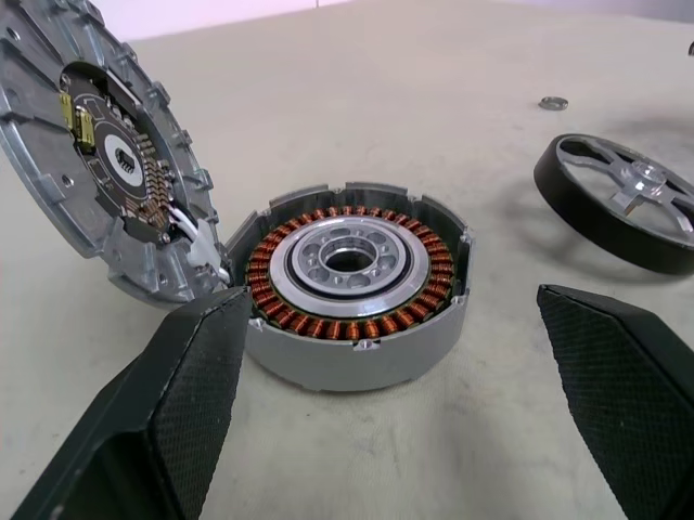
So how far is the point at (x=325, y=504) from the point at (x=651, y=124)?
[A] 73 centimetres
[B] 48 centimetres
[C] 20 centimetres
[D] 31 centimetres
D
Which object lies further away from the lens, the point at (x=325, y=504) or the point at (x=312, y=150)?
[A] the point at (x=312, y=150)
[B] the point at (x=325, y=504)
A
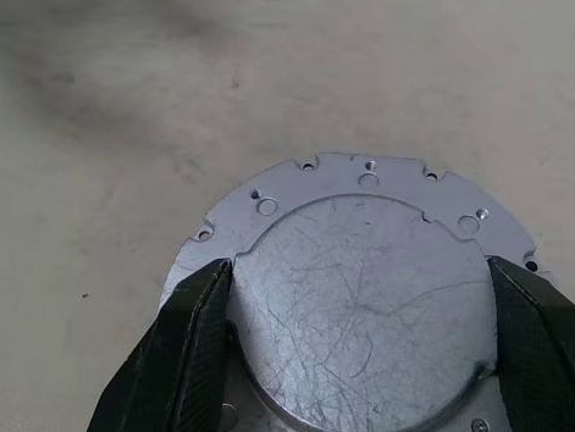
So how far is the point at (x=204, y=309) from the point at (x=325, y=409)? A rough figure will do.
3 centimetres.
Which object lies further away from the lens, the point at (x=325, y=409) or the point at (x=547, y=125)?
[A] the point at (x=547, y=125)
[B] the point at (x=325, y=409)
A
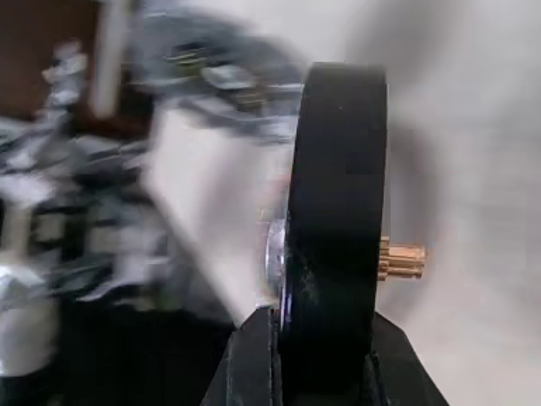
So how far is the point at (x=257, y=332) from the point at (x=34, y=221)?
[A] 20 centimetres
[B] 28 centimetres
B
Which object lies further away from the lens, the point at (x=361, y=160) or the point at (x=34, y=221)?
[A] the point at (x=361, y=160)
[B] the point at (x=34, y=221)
B
